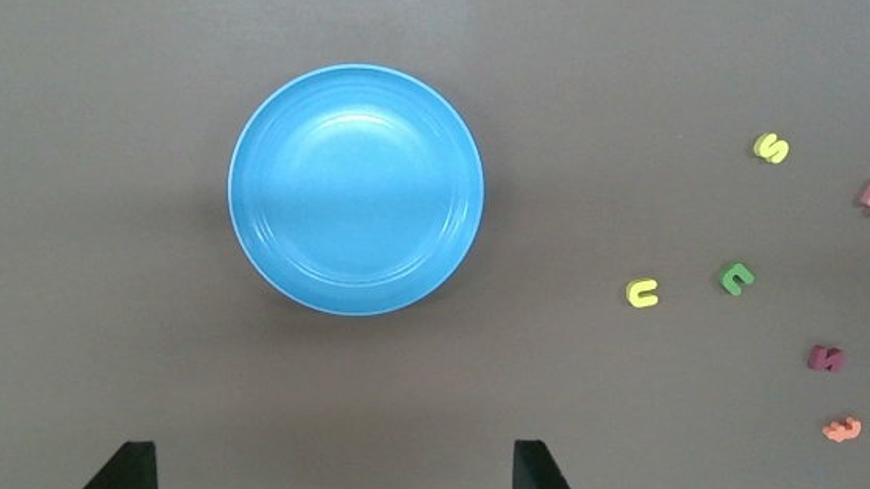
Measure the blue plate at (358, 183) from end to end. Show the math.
True size ≈ 19.5 cm
Endpoints: (267, 279), (444, 101)
Apparent size = √((444 - 267)² + (279 - 101)²) = 251 px
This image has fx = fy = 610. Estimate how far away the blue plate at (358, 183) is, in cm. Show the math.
Distance = focal length × true size / apparent size = 610 × 19.5 / 251 = 47.4 cm
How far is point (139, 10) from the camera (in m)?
0.449
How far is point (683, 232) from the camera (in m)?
0.511
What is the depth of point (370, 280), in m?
0.495
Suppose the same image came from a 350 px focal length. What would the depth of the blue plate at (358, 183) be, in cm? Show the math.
Distance = focal length × true size / apparent size = 350 × 19.5 / 251 = 27.2 cm
